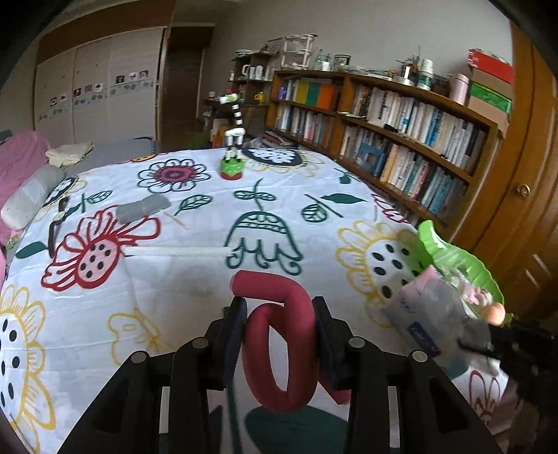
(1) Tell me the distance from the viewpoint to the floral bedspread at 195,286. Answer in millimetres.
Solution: It's about 206 millimetres away.
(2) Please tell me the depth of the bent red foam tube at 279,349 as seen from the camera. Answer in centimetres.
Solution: That's 17.5 centimetres.
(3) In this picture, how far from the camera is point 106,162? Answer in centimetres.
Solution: Estimated at 117.5 centimetres.
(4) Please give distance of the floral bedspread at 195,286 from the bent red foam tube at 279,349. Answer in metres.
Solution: Roughly 0.104 metres in a straight line.
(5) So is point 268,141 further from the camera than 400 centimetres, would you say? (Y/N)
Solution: N
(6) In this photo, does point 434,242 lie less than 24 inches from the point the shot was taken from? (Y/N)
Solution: Y
